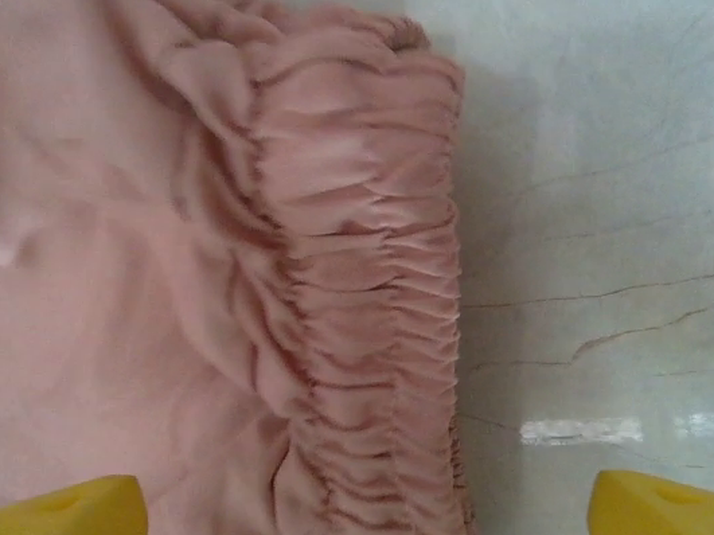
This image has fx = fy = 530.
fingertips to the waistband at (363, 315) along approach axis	1.6 cm
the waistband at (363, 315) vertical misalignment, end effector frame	up by 2.9 cm
